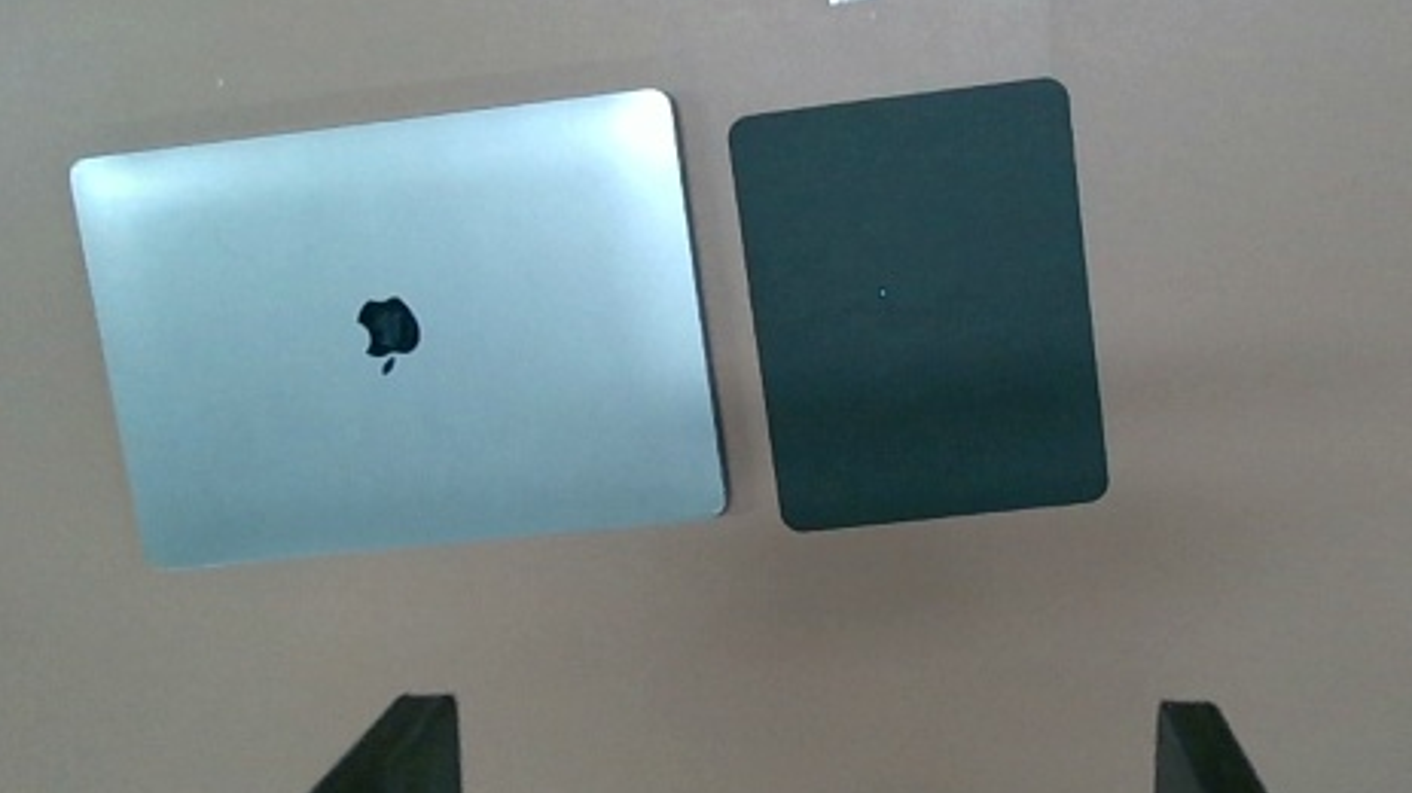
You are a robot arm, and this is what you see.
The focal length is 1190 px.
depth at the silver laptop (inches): 22.8
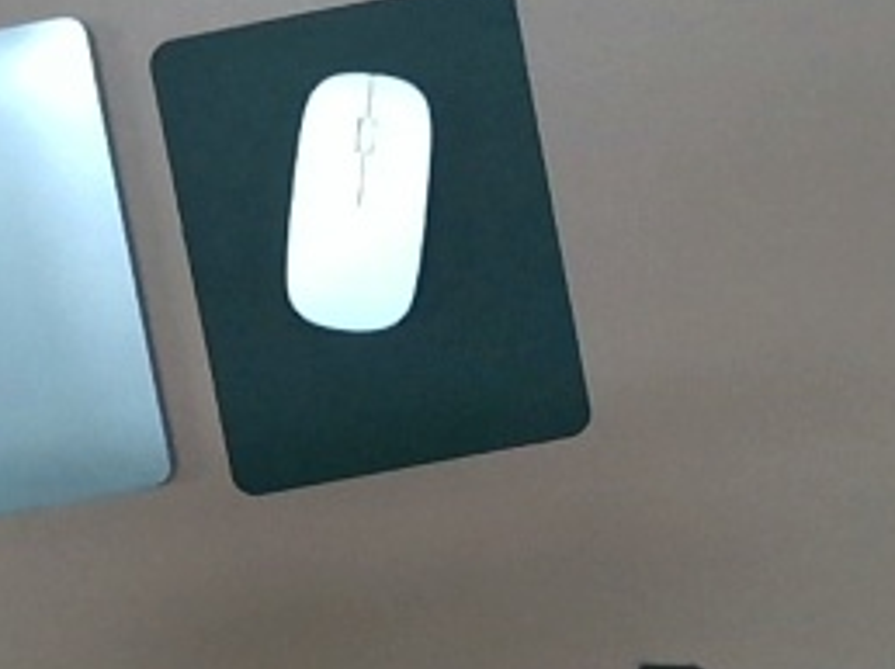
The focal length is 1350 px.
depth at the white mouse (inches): 23.1
